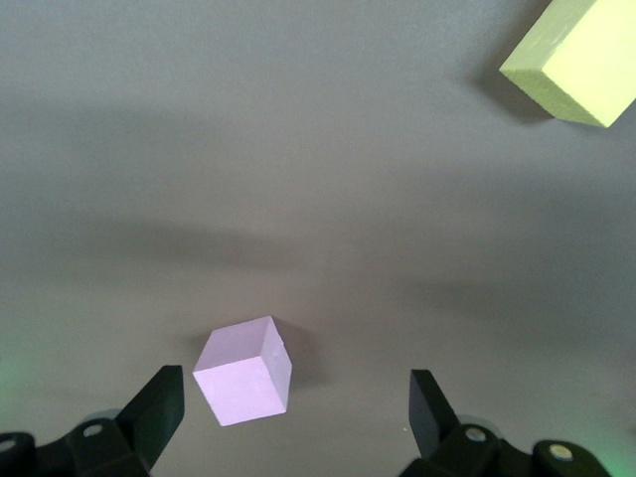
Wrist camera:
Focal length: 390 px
the pink block located at [243, 370] separation from fingertips = 15.1 centimetres
